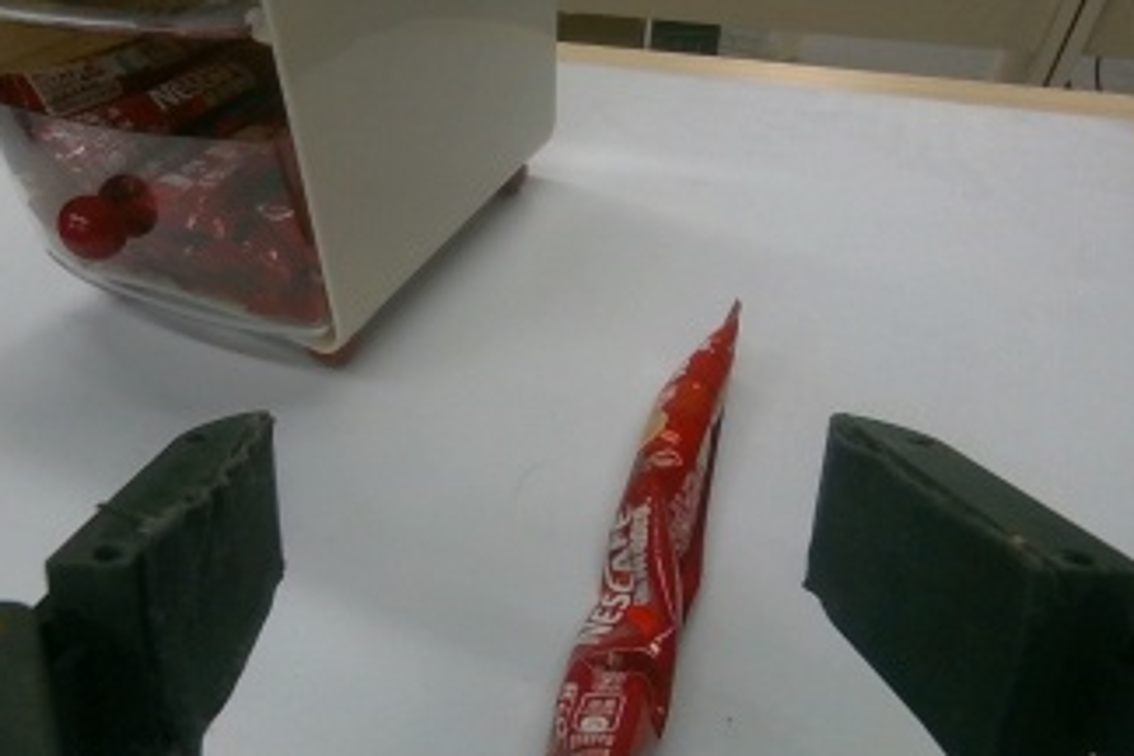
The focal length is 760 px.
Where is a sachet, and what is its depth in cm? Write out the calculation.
Pixel: (645, 568)
Edges: (608, 555), (696, 577)
Size in the image = √((696 − 608)² + (577 − 555)²) = 91 px
True size ≈ 2.0 cm
Depth = focal length × true size / size in the image = 760 × 2.0 / 91 = 16.7 cm
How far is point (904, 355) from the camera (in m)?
0.233
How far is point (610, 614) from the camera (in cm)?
16.4
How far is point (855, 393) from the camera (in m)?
0.222
